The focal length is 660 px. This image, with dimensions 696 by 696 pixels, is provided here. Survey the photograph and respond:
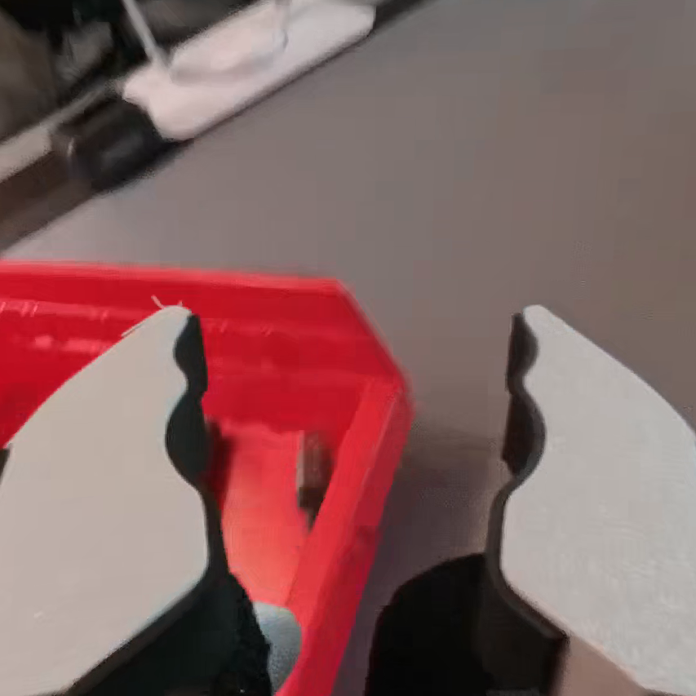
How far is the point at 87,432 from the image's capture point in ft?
0.306

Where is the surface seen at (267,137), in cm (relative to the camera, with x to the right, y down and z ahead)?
(-6.5, -17.1, 53.6)

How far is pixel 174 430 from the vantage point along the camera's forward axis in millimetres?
94

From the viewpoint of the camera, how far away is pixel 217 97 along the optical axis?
23.38 inches

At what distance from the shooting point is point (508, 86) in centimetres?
48.4

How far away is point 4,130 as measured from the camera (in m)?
2.503

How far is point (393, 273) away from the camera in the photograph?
0.393 m

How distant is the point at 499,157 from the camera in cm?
43.5

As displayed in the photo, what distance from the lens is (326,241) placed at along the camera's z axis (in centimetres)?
43.1

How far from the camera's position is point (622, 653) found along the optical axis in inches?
2.48

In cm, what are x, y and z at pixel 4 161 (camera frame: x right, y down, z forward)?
(-33.2, -18.0, 64.5)
